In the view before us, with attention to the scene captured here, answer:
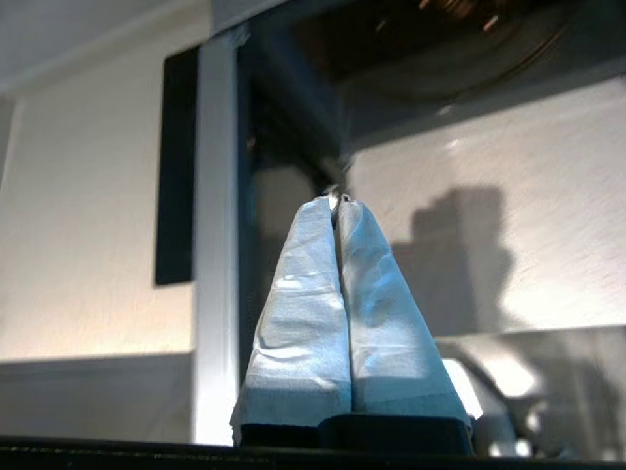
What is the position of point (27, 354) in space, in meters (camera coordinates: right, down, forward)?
(-0.535, 0.223, 0.753)

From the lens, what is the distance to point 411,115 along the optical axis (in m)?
0.540

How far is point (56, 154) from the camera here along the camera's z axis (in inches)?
33.60

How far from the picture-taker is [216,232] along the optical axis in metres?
0.284

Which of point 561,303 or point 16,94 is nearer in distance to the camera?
point 561,303

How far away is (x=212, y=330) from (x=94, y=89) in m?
0.768

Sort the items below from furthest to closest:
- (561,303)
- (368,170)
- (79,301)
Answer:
(79,301) > (368,170) > (561,303)

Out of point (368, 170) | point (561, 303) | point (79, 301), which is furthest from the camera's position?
point (79, 301)

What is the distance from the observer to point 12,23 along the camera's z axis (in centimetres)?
68.7

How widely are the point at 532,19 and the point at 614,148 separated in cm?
16.3

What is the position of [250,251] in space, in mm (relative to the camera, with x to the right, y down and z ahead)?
(-43, 11, 286)

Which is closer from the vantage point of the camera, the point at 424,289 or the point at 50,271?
the point at 424,289

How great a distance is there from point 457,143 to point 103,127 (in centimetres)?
66.5

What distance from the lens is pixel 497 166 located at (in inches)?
19.33

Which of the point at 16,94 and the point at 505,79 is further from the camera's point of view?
the point at 16,94

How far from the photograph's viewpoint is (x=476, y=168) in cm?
50.0

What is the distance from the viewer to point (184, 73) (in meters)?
0.738

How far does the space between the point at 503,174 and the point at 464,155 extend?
49 millimetres

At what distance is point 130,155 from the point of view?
0.759 meters

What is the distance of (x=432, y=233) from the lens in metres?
0.504

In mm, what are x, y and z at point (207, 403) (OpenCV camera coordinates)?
(-64, 103, 253)

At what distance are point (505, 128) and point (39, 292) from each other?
0.835 m

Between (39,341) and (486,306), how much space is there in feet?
2.497
